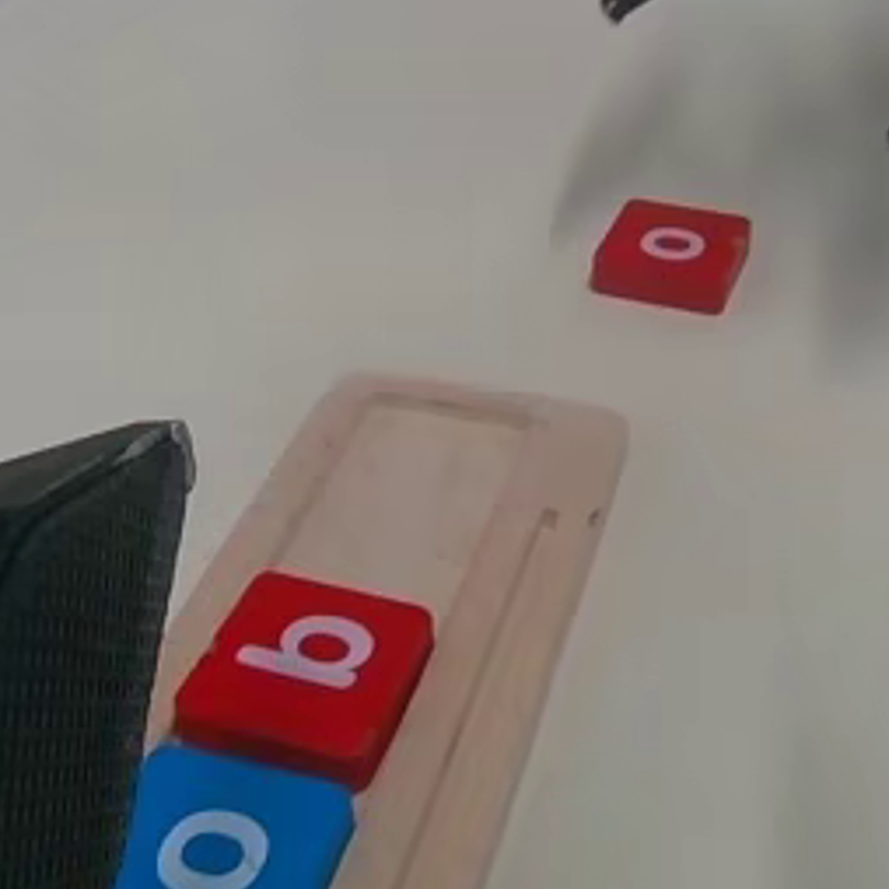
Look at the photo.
1. What's the red block near x=306, y=684's width? Report lengths in mm. Roughly is fine. Just the number.
31
2. how far apart the red block near x=306, y=684 and the wooden tray near x=460, y=502
Report lengths in mm. Roughly is fine. Just the number.
54
3. What distance separates the wooden tray near x=460, y=502 from the camera? Report lengths in mm. Roughly is fine. Just the number.
247
4. Find the depth of the red block near x=306, y=684. Report lengths in mm. Roughly is fine. Just the number.
201
